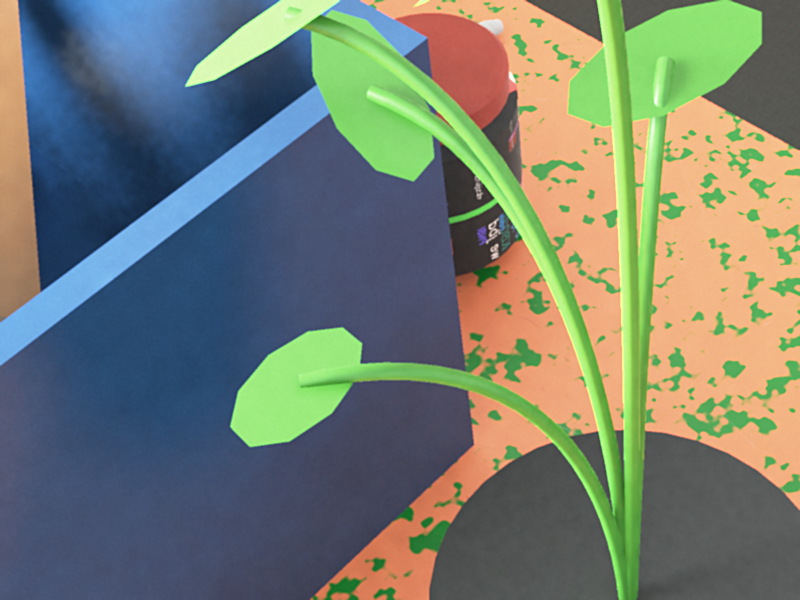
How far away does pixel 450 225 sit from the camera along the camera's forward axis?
0.66 meters

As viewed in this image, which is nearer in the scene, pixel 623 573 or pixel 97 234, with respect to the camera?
pixel 623 573

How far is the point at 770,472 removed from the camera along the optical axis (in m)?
0.61

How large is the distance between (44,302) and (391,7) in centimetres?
44.7

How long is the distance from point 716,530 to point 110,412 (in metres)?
0.19

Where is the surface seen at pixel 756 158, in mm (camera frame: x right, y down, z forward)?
(169, -67, 716)

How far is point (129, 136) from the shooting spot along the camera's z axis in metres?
0.66

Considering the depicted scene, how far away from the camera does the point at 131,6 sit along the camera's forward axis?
0.57 m

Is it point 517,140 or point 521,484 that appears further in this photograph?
point 517,140

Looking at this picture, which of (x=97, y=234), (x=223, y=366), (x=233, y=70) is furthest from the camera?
(x=97, y=234)

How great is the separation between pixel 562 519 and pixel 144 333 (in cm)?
14.4

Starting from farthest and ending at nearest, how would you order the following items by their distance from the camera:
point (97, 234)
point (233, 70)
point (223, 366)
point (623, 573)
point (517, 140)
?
point (97, 234), point (517, 140), point (233, 70), point (223, 366), point (623, 573)

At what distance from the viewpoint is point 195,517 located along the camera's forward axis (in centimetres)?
50.0

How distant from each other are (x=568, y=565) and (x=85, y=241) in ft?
1.14

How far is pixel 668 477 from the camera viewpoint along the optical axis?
18.92 inches

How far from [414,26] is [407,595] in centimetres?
24.2

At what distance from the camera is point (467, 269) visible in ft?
2.23

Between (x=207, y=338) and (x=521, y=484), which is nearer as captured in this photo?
(x=207, y=338)

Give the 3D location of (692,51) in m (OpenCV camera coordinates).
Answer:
(0.067, -0.057, 0.345)

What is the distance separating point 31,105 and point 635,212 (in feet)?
1.57

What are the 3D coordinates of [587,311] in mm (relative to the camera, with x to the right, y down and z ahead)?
(83, 5, 668)

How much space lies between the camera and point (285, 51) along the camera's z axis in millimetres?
506

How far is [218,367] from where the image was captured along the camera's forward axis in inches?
18.39
